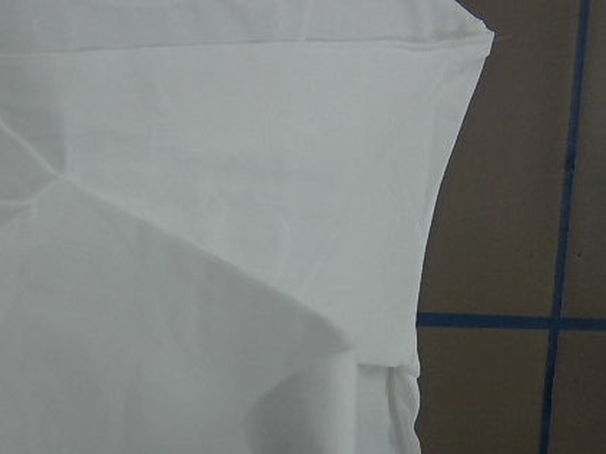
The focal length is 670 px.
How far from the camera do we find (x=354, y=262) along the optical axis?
0.443 m

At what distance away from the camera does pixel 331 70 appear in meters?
0.433

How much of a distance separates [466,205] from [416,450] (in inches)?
7.00

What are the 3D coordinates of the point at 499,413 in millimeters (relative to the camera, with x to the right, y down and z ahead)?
(150, 143, 514)

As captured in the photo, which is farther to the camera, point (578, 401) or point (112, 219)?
point (578, 401)

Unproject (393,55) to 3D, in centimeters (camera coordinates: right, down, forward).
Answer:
(6.1, -11.6, 45.5)

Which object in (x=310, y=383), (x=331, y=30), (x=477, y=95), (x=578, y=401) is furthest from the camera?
(x=578, y=401)

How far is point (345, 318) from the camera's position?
1.442ft

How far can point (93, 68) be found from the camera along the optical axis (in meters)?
0.361

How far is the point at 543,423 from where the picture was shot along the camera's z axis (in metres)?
0.538

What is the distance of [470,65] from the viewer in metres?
0.488

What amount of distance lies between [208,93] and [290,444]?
266 millimetres

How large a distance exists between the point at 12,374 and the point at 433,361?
0.283 meters

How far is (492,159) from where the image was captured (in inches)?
19.77

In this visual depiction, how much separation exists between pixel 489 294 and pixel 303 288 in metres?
0.162

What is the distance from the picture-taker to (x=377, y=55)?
1.472ft

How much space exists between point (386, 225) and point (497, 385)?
0.538 feet

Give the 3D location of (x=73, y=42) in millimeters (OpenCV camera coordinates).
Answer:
(-123, -99, 356)

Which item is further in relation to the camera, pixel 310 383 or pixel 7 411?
pixel 7 411

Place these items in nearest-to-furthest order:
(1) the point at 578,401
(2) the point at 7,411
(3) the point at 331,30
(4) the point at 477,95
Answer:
(2) the point at 7,411 → (3) the point at 331,30 → (4) the point at 477,95 → (1) the point at 578,401

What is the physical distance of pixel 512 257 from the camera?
1.692ft

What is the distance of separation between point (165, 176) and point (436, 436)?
27.3 centimetres

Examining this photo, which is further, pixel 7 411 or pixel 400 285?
pixel 400 285
